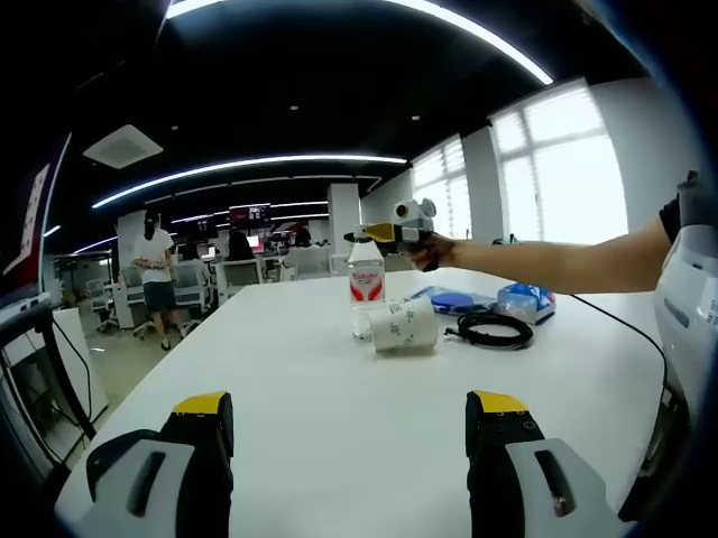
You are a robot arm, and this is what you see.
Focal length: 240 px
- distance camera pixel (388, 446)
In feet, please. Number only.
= 0.5
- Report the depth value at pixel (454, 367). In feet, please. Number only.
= 0.9
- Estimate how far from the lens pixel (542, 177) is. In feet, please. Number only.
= 6.7
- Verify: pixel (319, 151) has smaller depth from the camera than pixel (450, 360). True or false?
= False.
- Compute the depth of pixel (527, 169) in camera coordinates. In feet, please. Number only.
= 7.3
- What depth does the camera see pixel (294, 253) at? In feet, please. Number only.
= 10.3
